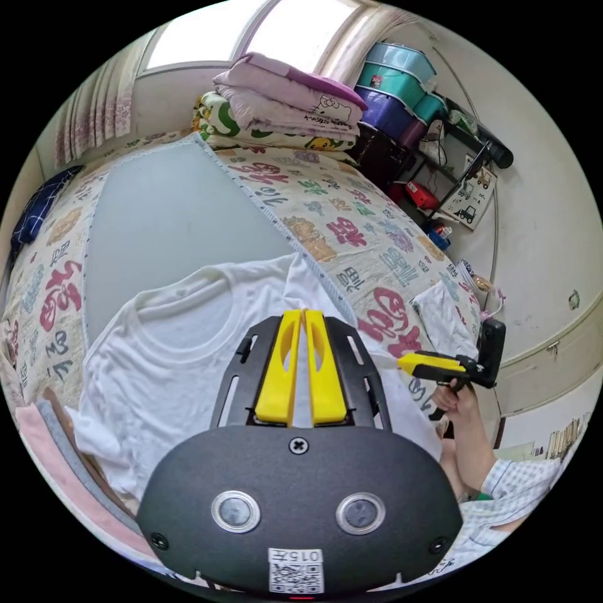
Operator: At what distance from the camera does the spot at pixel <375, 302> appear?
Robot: The depth is 0.529 meters.
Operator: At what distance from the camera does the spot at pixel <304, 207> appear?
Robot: The depth is 0.630 meters.
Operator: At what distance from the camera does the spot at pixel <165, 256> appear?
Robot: The depth is 0.348 meters.
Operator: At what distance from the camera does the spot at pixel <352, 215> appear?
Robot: The depth is 0.738 meters.
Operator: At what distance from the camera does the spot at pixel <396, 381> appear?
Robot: The depth is 0.411 meters.
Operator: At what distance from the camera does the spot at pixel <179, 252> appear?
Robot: The depth is 0.367 meters.
